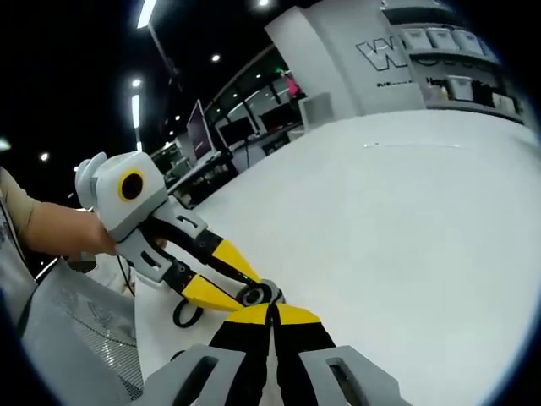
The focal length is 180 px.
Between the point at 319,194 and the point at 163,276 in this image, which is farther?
the point at 319,194

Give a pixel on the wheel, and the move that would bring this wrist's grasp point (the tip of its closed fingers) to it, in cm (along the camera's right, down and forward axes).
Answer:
[258,293], offset (-1.6, 0.0, 1.0)

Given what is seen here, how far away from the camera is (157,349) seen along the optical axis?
13.0cm

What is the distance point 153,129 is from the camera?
121.39 inches

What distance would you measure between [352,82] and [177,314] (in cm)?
242.1

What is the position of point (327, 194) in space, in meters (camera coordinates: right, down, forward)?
(0.082, -0.031, 0.257)

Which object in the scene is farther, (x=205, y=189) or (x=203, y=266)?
(x=205, y=189)

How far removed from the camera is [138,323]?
17.9cm

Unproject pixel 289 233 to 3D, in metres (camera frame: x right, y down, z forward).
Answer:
(0.021, 0.021, 0.221)

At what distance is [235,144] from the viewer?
89.82 inches

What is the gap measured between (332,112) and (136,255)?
6.593ft

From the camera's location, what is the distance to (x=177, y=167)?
303.3 centimetres

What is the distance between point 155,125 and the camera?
2.983m

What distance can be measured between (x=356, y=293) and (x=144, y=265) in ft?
0.567

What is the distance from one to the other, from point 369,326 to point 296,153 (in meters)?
0.552

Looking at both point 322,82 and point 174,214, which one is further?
point 322,82

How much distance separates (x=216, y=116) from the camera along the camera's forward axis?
3745mm

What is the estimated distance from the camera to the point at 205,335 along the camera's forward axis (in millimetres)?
136
